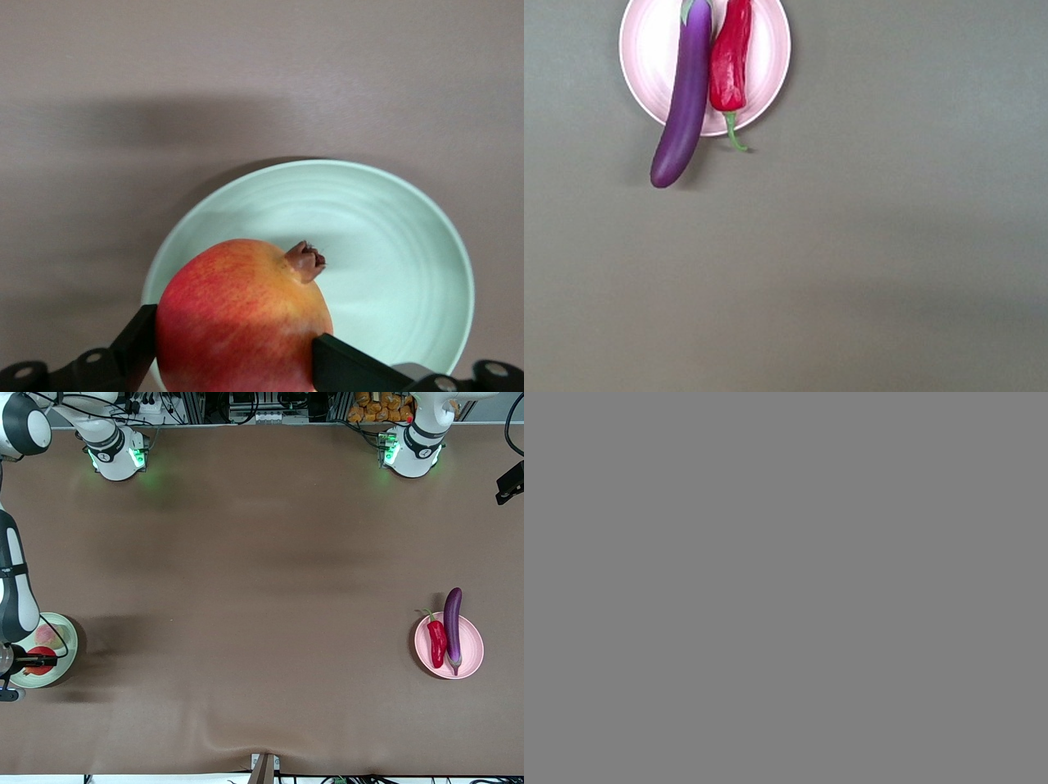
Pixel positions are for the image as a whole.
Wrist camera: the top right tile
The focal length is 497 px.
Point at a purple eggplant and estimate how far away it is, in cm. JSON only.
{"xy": [681, 91], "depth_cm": 54.6}
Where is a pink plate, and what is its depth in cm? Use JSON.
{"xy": [648, 40], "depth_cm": 58.2}
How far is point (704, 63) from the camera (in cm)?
54.9
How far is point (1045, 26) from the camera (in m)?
0.57
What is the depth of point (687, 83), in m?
0.54
